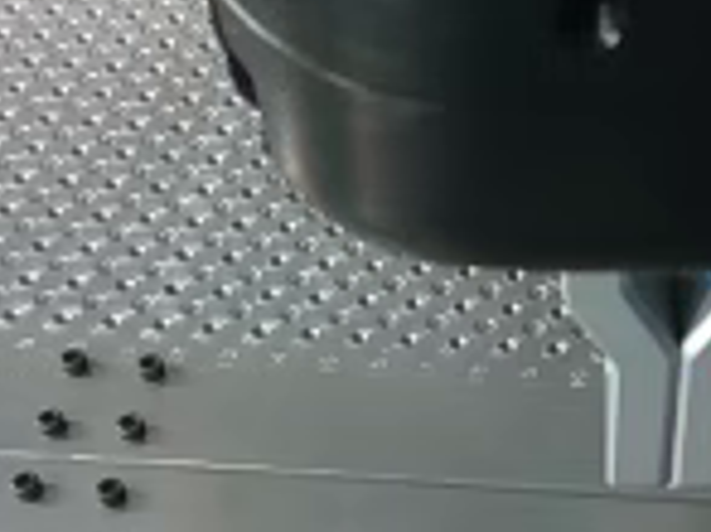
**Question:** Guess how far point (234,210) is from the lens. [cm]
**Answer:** Roughly 65.3 cm.

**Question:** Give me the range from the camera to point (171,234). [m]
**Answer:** Around 0.646 m.

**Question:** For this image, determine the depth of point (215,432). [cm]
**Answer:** Approximately 56.6 cm.

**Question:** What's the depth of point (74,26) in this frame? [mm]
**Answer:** The depth is 754 mm.

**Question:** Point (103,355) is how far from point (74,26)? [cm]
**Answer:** ~22.0 cm

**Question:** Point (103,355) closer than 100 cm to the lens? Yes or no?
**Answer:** yes

